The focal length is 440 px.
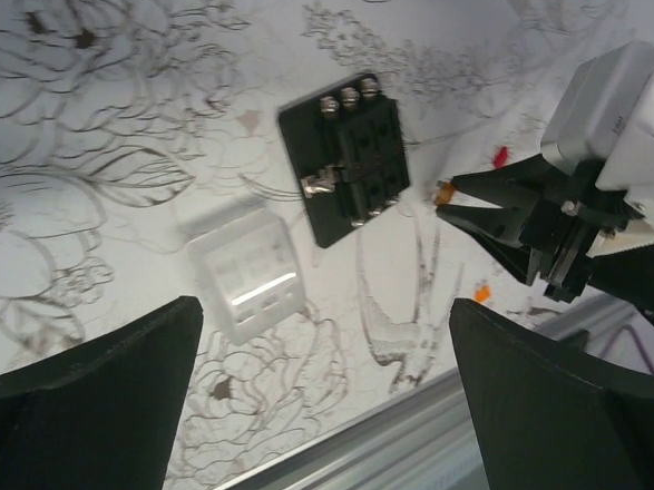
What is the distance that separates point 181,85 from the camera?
19.5cm

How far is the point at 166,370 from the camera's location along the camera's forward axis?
0.117 metres

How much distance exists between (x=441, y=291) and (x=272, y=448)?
18.1cm

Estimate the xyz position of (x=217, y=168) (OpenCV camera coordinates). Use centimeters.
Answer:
(-5.4, -3.8, 21.7)

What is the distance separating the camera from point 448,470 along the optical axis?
0.463 meters

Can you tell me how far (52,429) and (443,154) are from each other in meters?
0.296

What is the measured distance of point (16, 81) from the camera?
16.0 cm

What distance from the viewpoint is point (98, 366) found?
8.4 cm

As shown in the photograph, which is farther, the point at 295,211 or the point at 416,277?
the point at 416,277

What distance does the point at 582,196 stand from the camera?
0.149 m

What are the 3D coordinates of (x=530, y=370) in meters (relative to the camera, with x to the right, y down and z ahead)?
(0.042, 0.026, 0.089)

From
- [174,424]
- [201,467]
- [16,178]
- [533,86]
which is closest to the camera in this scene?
[174,424]

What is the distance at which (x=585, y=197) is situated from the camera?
0.149 meters

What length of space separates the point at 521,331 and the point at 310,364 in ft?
0.676

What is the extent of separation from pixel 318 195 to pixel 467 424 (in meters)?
0.343

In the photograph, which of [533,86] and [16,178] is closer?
[16,178]

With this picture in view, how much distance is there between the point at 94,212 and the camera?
0.616 ft

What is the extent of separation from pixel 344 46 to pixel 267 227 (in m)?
0.110

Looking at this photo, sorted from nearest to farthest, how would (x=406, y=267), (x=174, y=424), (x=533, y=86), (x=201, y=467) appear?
1. (x=174, y=424)
2. (x=201, y=467)
3. (x=406, y=267)
4. (x=533, y=86)

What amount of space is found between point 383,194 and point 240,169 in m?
0.090

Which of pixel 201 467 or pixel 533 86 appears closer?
pixel 201 467

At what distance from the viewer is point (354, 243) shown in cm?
28.8

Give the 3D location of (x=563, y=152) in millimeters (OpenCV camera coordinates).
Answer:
(81, -32, 148)
